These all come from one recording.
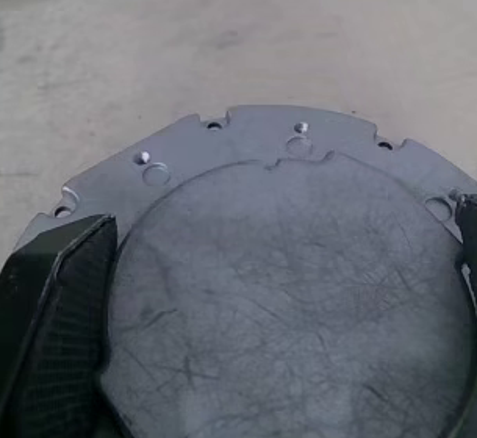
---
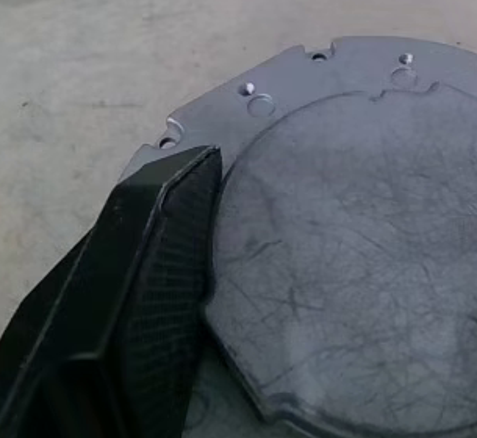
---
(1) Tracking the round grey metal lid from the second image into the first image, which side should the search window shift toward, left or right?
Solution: left
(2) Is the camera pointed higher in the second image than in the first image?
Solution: no
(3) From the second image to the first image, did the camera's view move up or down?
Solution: up
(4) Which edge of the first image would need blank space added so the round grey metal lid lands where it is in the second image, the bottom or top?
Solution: bottom
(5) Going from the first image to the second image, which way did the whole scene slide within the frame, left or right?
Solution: right
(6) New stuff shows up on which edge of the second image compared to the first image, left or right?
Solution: left
